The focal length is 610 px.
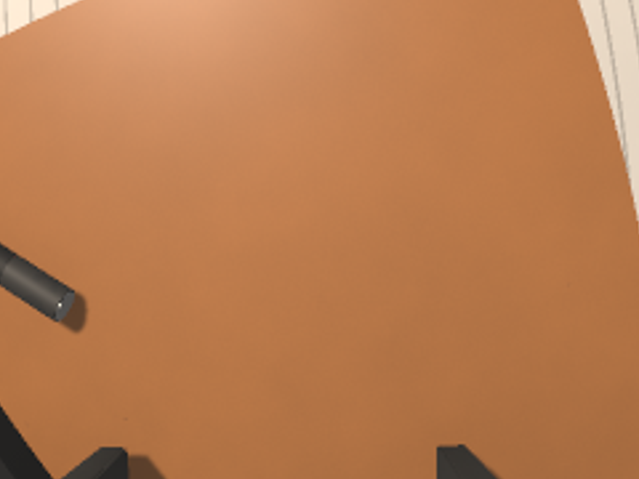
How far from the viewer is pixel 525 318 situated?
0.158m

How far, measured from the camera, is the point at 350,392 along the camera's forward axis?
0.535ft

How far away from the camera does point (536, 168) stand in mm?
154

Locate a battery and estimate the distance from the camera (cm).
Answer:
(9,270), 15.6 cm

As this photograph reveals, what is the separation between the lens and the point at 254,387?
0.540 feet

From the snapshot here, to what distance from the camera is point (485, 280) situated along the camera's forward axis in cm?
15.8

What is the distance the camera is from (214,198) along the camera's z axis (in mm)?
160
